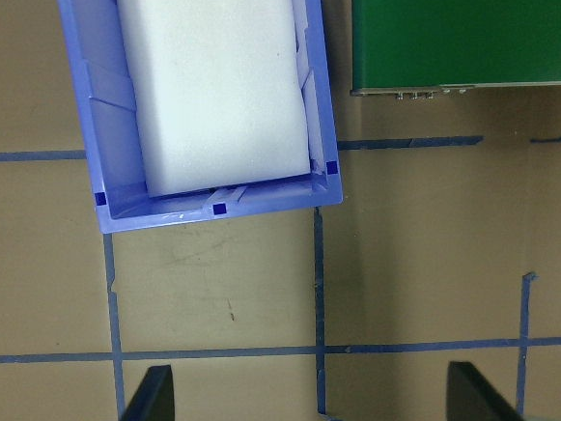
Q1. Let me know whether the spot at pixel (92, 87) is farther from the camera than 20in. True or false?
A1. False

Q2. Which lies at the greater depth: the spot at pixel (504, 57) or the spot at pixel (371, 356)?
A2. spot at pixel (371, 356)

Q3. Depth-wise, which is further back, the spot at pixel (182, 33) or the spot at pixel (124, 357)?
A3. spot at pixel (124, 357)

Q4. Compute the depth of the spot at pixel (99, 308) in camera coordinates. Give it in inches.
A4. 20.4

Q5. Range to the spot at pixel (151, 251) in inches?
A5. 20.0

